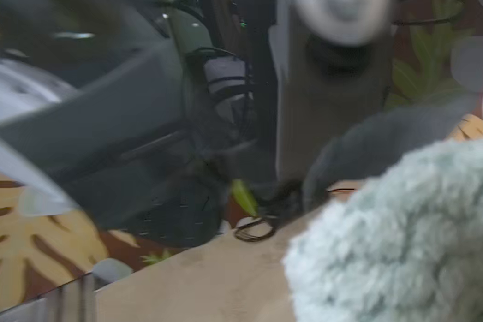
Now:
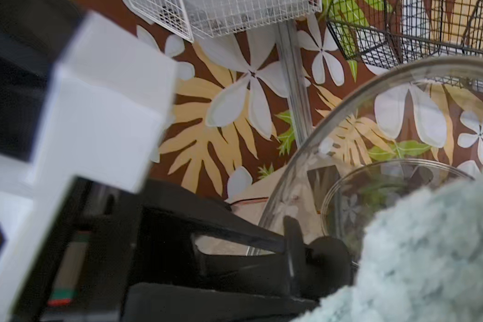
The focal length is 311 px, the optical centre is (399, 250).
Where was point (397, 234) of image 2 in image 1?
moved
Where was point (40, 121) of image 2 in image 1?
out of view
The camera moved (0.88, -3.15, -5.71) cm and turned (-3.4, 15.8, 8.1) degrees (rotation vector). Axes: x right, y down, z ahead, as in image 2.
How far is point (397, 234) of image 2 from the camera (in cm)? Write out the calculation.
In image 1: it moved, so can't triangulate
Depth: about 6.0 cm
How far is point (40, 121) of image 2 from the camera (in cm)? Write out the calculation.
In image 1: out of view, so can't triangulate
Depth: about 7.0 cm
